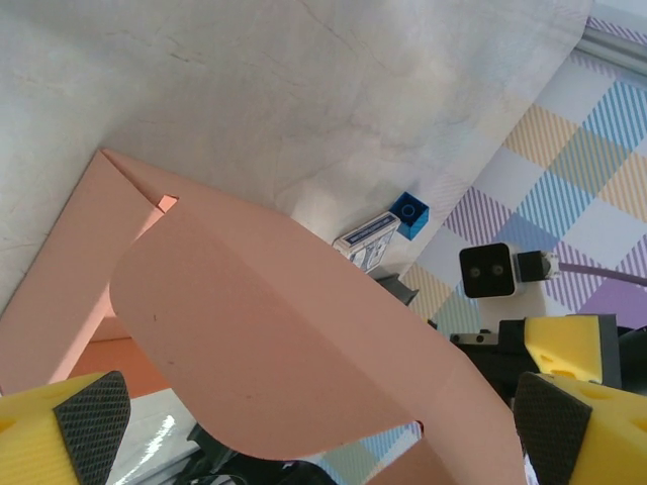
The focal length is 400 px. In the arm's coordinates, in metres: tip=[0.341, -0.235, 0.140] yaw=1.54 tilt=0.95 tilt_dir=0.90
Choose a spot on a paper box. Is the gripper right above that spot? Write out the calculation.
Paper box: at (273, 333)
Going straight down, the gripper lands at: (290, 366)
Error right in the picture ~ 0.004 m
Error up in the picture ~ -0.001 m
Picture right, in the arm's axes = (cos(yaw), sin(yaw)) = (cos(1.54), sin(1.54)) = (0.031, 1.000)
Picture up, in the arm's axes = (-sin(yaw), cos(yaw)) = (-1.000, 0.031)
Move = error right * picture right + error up * picture up = 0.004 * (0.031, 1.000) + (-0.001) * (-1.000, 0.031) = (0.001, 0.004) m
Goal = tip + move = (0.341, -0.235) + (0.001, 0.004) = (0.342, -0.231) m
Length of the move = sqrt(0.001**2 + 0.004**2) = 0.004 m
Lined up (within 0.02 m)? 0.004 < 0.02, so yes
